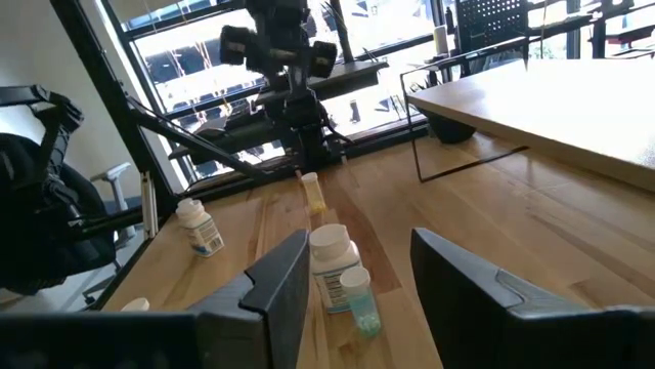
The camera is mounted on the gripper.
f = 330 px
- What forward advance puts the fingertips level with the white cap seen at (355, 278) in inches?
= 6
- Based on the hand-eye camera, up or down to aim at the white cap seen at (355, 278)?
= down
